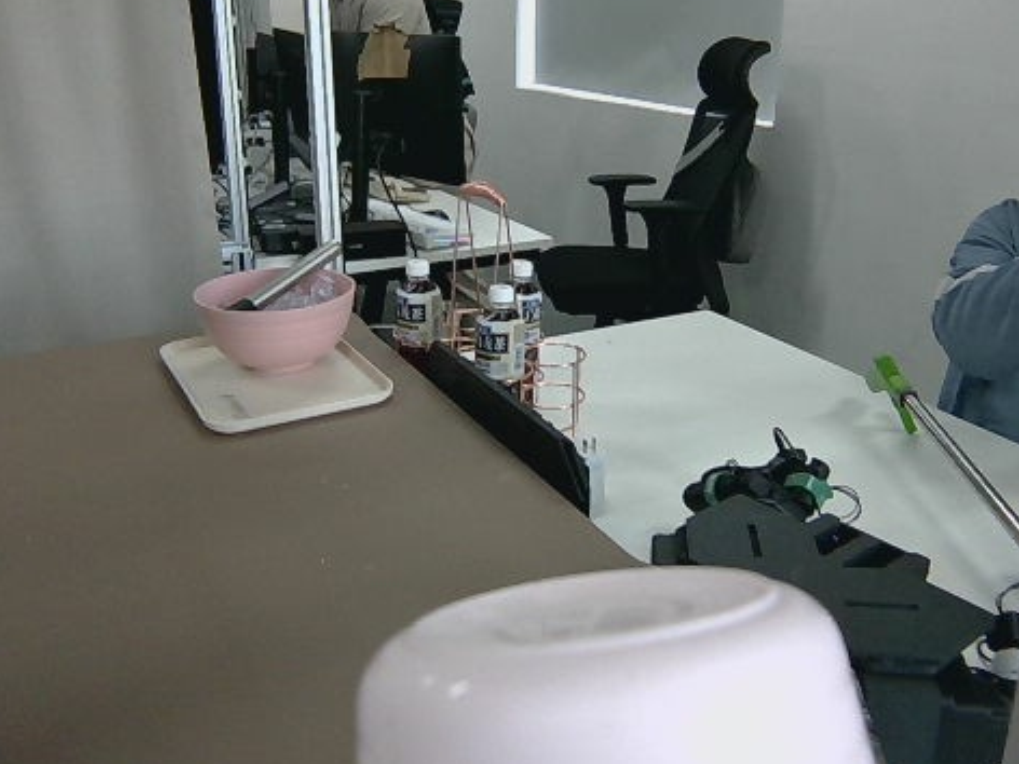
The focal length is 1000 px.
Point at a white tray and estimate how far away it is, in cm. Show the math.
Location: (232, 398)
Opposite edges: (179, 384), (391, 388)
Size in the image = √((391 − 179)² + (388 − 384)²) = 212 px
Physical size ≈ 25.4 cm
Distance = focal length × physical size ÷ size in the image = 1000 × 25.4 ÷ 212 = 119.8 cm
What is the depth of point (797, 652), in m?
0.104
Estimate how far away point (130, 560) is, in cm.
84.6
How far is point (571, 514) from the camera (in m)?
0.920
